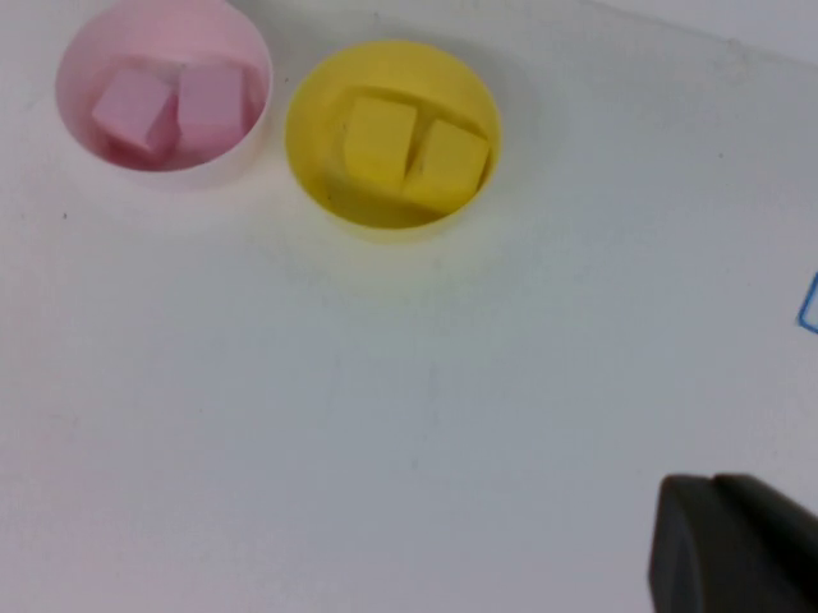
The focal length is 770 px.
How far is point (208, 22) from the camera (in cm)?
47.5
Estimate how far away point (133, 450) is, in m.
0.420
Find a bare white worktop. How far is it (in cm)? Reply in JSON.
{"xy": [385, 423], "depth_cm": 43.0}
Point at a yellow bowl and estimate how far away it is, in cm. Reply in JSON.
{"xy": [307, 166], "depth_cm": 45.8}
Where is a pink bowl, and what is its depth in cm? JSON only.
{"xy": [77, 70], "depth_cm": 44.3}
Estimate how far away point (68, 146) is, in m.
0.469
